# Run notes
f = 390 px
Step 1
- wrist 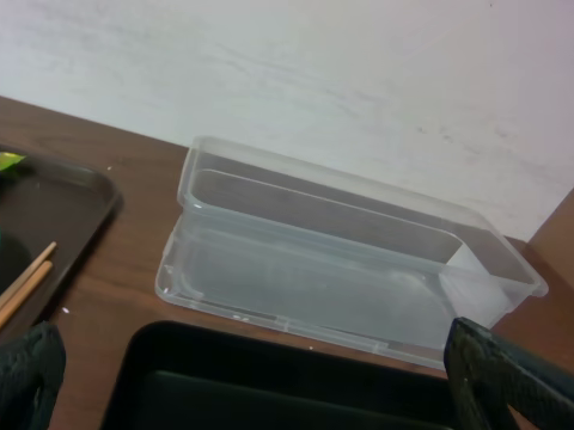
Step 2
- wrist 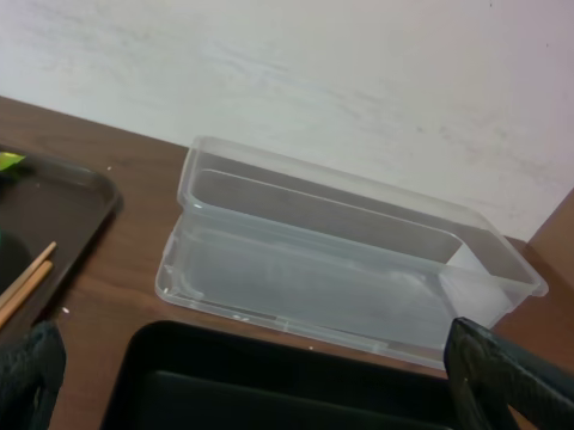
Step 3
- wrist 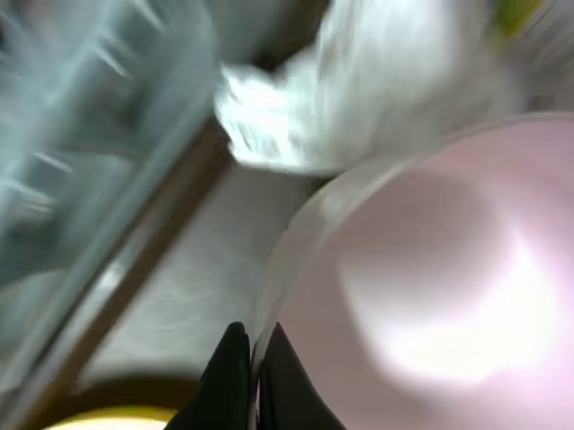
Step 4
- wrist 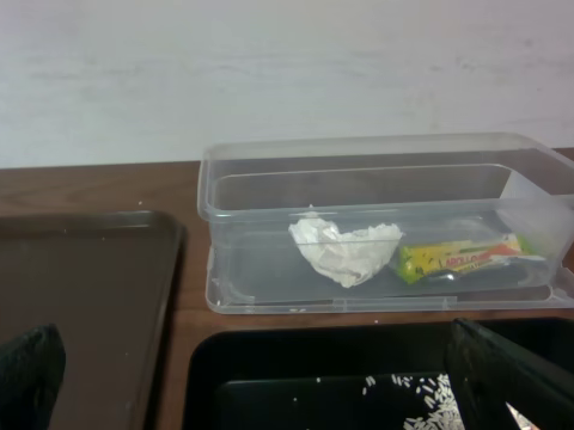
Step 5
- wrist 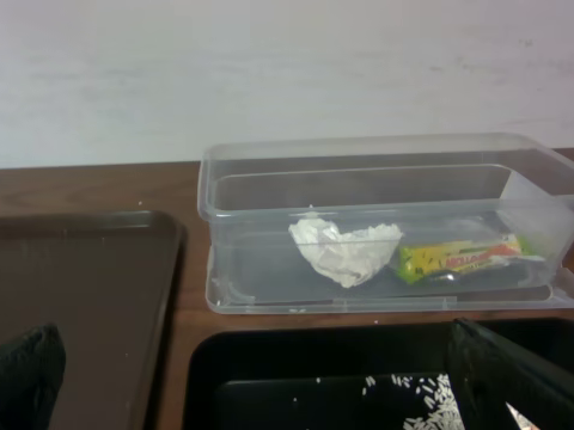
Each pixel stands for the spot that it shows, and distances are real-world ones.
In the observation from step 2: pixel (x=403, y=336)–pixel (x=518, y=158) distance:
405 mm
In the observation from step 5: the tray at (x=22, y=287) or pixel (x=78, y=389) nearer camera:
Pixel (x=78, y=389)
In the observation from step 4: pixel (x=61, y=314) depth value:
317 mm
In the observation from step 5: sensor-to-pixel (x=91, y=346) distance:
291 mm
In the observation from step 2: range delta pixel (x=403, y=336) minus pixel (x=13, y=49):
-138 mm
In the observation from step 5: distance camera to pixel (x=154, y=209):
473 mm
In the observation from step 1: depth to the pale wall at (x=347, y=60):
535 mm
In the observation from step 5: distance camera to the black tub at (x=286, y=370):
272 mm
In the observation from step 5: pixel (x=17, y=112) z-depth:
536 mm
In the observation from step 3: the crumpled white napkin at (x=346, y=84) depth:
131 mm
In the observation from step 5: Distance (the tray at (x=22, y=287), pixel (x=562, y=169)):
495 mm
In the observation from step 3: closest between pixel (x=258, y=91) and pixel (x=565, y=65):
Pixel (x=258, y=91)
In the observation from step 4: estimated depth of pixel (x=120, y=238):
419 mm
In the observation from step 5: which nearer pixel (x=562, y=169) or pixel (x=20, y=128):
Pixel (x=562, y=169)
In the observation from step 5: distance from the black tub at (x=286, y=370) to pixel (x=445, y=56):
486 mm
